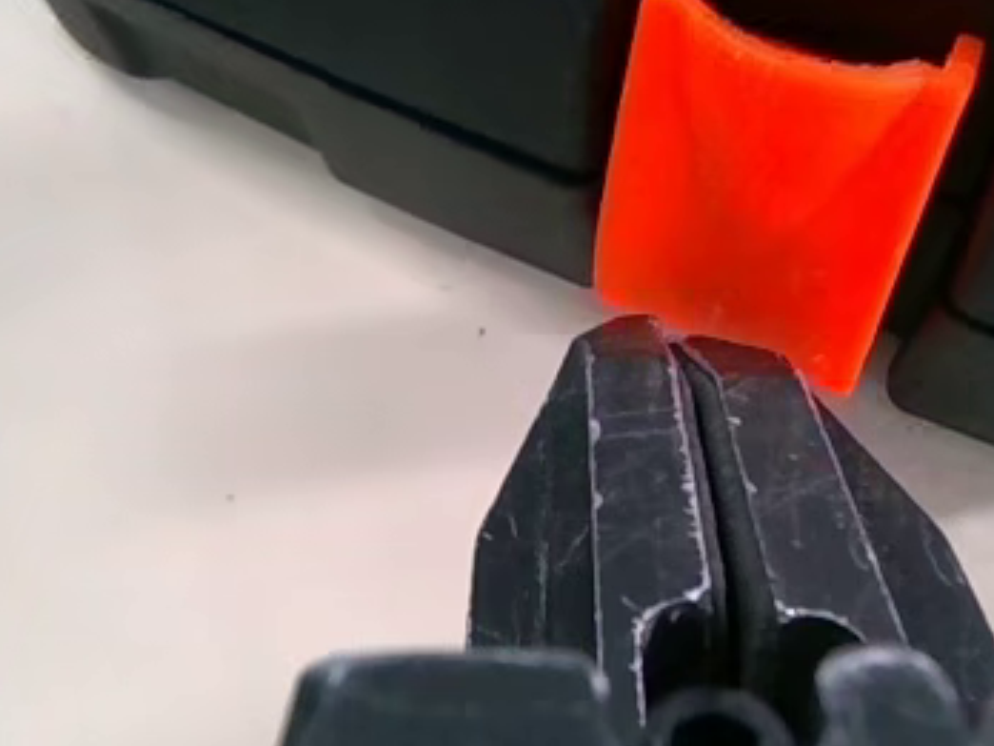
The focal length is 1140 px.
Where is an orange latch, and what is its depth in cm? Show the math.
Location: (789, 212)
Edge pixels: (617, 106), (921, 222)
Size in the image = √((921 - 617)² + (222 - 106)²) = 325 px
Physical size ≈ 2.7 cm
Distance = focal length · physical size / size in the image = 1140 · 2.7 / 325 = 9.5 cm
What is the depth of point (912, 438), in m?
0.128
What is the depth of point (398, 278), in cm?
14.6
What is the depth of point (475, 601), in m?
0.067
